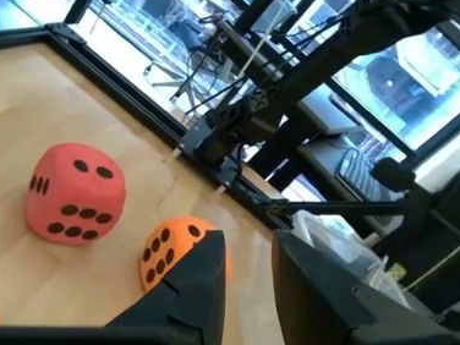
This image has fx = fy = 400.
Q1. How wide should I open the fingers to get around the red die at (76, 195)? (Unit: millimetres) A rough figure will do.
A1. 107 millimetres

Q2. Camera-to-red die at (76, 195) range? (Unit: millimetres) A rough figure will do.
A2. 415 millimetres

